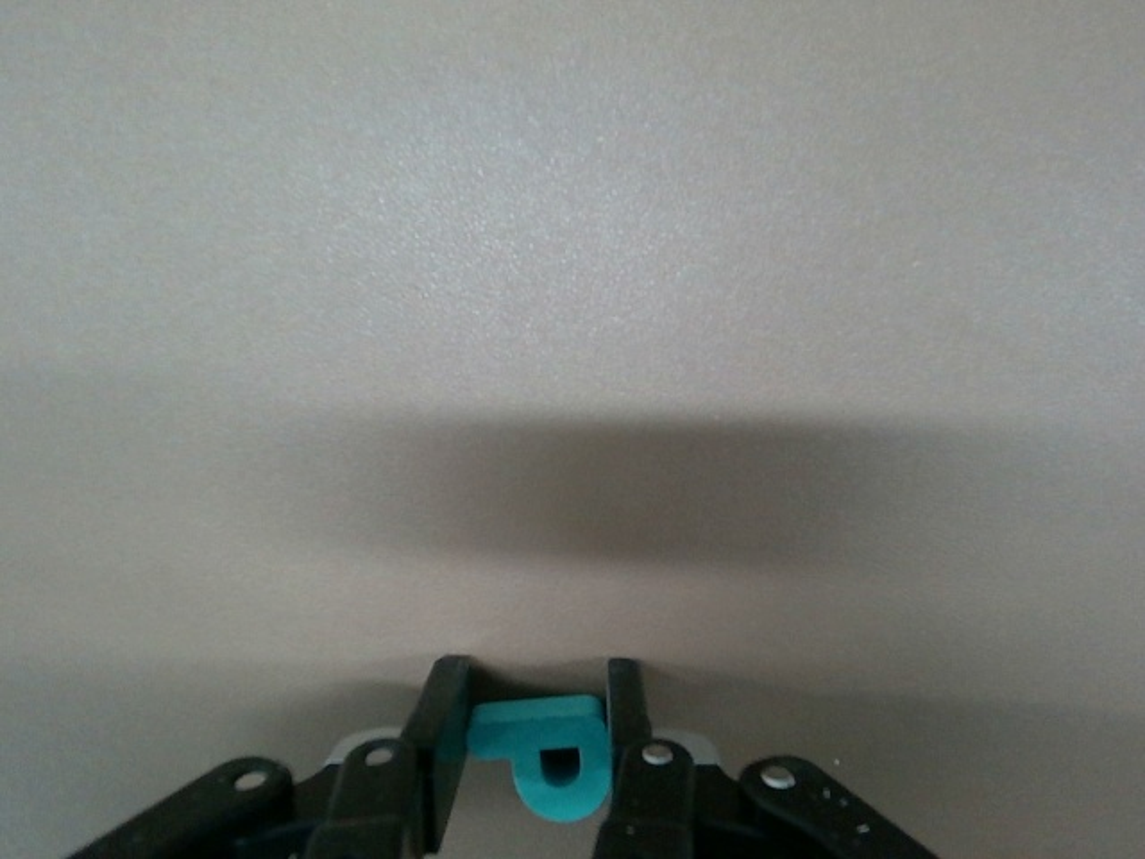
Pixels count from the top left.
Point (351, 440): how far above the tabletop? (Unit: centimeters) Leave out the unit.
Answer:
0
